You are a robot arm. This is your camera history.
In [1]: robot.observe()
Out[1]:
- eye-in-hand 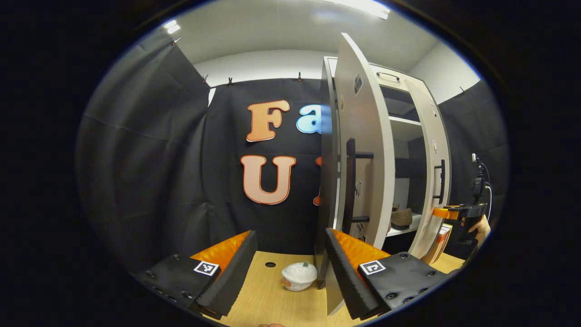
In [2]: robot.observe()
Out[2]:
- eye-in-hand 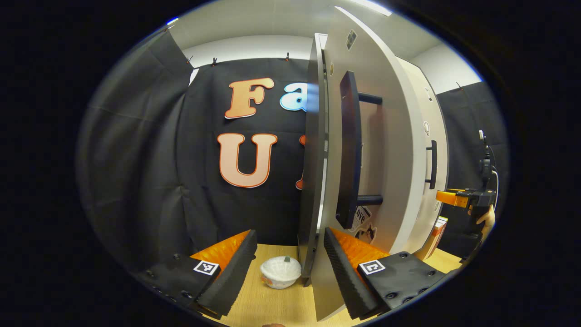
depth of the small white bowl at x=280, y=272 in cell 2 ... 13.7 in
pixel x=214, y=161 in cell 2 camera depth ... 27.3 in
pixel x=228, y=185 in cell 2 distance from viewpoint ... 27.9 in
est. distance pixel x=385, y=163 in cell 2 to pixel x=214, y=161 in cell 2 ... 29.8 in
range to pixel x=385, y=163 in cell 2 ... 4.8 in
